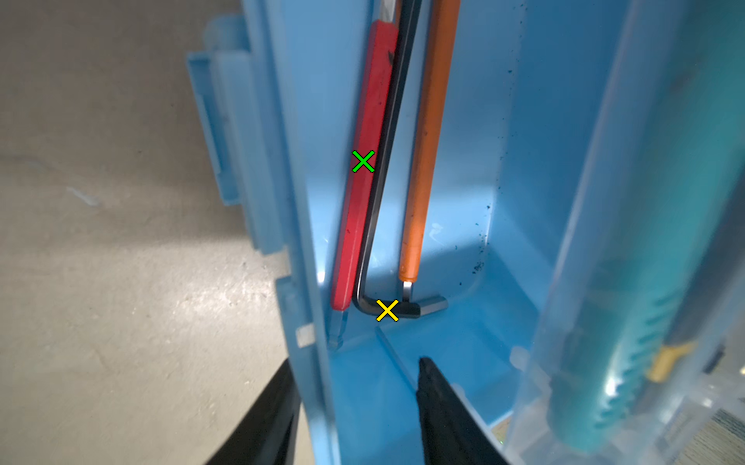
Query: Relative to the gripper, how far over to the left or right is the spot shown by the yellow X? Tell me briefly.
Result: Something like 1.8 centimeters to the right.
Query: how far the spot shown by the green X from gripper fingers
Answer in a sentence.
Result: It measures 8.2 centimeters.
